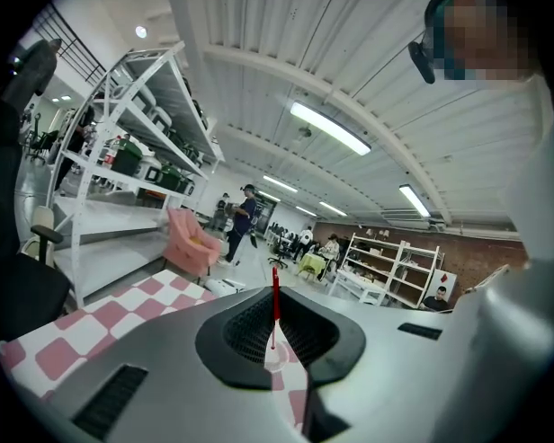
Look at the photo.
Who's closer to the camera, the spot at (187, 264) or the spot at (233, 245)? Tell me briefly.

The spot at (187, 264) is closest.

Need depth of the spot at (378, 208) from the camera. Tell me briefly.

Depth: 11.8 feet.

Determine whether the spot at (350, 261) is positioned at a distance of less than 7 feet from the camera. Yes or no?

no

